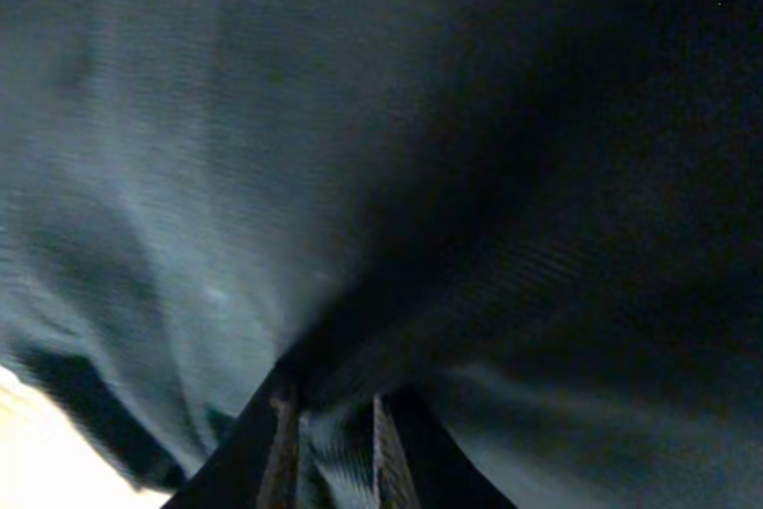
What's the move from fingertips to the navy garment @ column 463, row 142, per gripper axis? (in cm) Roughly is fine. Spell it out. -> two centimetres right, four centimetres up, two centimetres forward
